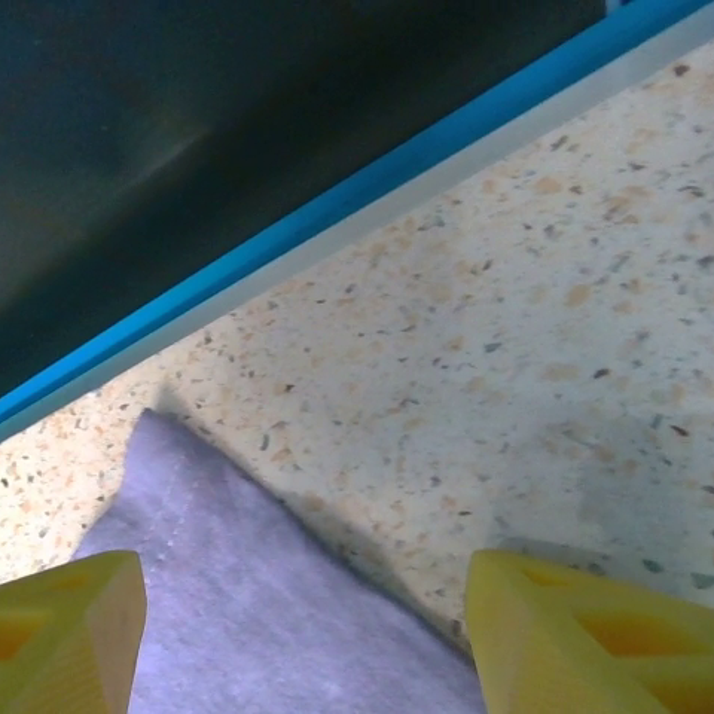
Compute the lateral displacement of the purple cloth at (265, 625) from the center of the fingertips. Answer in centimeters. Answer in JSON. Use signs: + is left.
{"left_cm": 0.7}
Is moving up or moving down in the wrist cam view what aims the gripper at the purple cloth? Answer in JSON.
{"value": "down"}
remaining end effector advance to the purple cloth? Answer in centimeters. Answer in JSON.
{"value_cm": 1.3}
